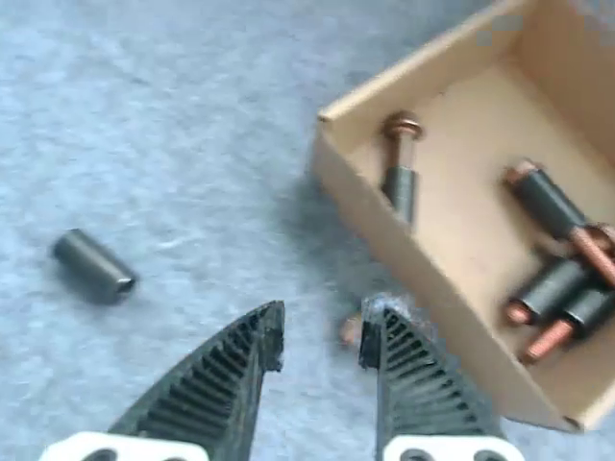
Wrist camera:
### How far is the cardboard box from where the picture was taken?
Relative to the camera, the cardboard box sits at a depth of 18.0 cm.

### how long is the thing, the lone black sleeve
The real-world length of the lone black sleeve comes to approximately 3.7 cm.

